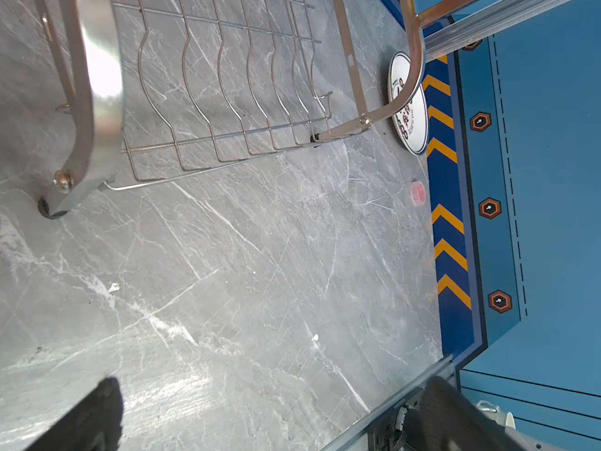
Measure the surface at 362,377 to the surface at 52,130, straight line. Answer in meters. Roughly is fine. Format: JSON
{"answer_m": 0.46}
Going by depth from the camera, is the surface at 530,110 the nearer one relative to the surface at 69,401? Format: JSON
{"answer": false}
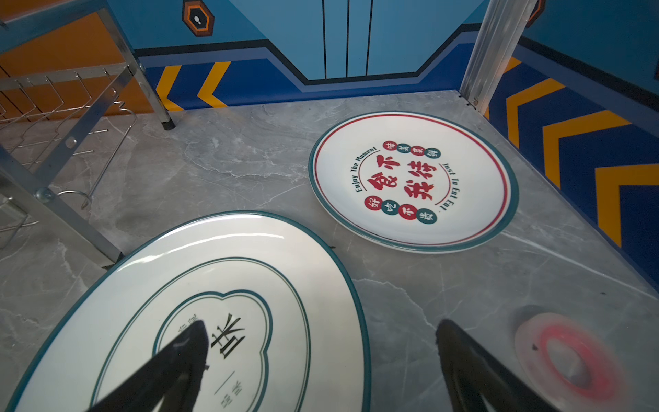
Measure the surface at 541,315 to the surface at 263,348, straight line. Answer in meters. Roughly is fine. Format: JSON
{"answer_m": 0.19}
Going by depth from the camera, is the surface at 533,306 the nearer one relative to the surface at 440,58? Format: JSON
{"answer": true}
